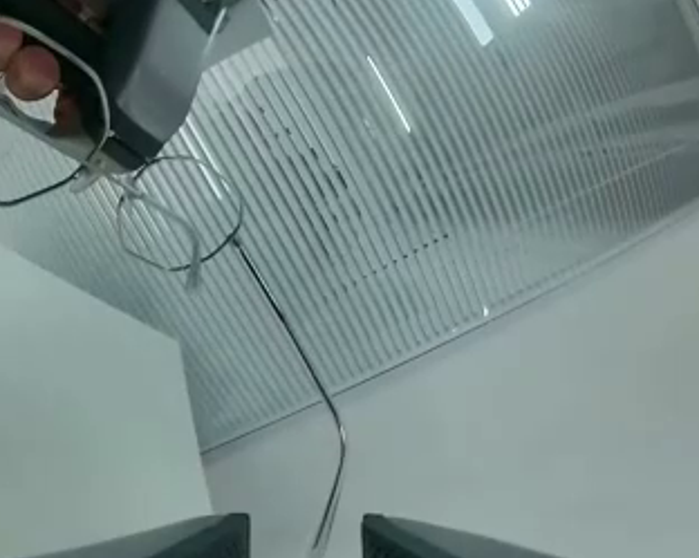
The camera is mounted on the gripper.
Input: Which of these is closer to the viewer: the slatted wall panel at (487, 68) or the point at (122, 498)?
Output: The point at (122, 498)
Input: What depth does the camera see the point at (558, 146) at?
Output: 645 mm
Input: Checking: how far is the slatted wall panel at (487, 68) from the point at (558, 146)?
Output: 208 mm
Input: Looking at this photo, what's the depth of the point at (225, 202)?
Output: 628 mm
Input: How far is it from the point at (435, 319) over to the point at (225, 202)?
Output: 486 mm
Input: Find the real distance, not the image one, between the point at (319, 538) and the point at (79, 382).
Output: 493 mm
Input: 900 mm: is the point at (79, 382) farther than that from the camera? (Y/N)
Output: N
Input: Tell me the distance from the camera to the point at (101, 205).
Output: 598 mm
